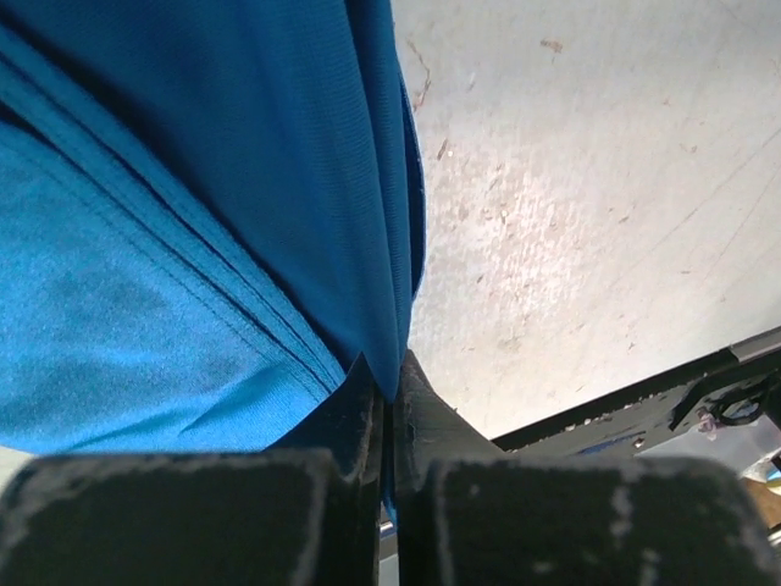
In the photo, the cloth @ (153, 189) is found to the left of the gripper.
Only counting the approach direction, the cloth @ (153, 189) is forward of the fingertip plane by 1.3 cm.
